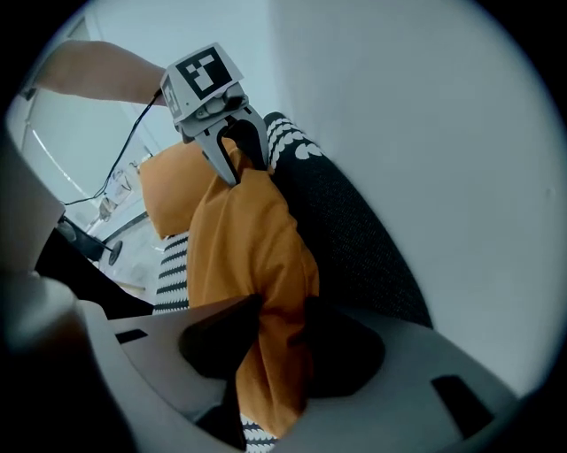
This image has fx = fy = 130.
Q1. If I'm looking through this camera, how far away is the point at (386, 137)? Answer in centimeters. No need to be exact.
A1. The z-distance from the camera to the point at (386, 137) is 7 cm.

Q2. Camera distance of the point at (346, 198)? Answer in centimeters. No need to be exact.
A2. The camera is separated from the point at (346, 198) by 12 cm.

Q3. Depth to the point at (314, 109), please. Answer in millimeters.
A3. Looking through the camera, the point at (314, 109) is about 155 mm away.

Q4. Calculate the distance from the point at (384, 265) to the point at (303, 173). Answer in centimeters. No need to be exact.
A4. The straight-line distance between the point at (384, 265) and the point at (303, 173) is 14 cm.

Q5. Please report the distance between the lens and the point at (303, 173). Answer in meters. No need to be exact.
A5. The point at (303, 173) lies at roughly 0.16 m from the camera.

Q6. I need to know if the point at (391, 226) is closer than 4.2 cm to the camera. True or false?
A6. false

